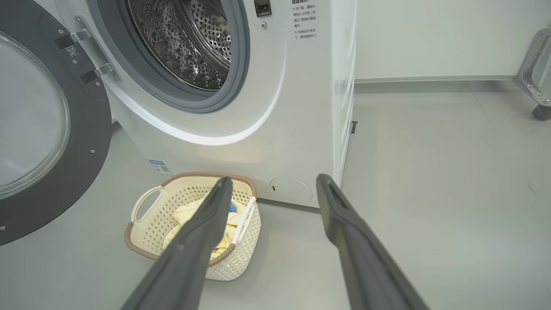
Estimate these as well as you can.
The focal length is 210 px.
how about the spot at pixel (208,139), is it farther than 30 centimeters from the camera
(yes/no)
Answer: Yes
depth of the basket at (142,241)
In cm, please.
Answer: 47.4
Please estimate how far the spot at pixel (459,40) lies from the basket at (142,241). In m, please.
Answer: 1.104
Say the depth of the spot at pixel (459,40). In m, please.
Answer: 0.689
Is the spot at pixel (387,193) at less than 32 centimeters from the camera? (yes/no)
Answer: No
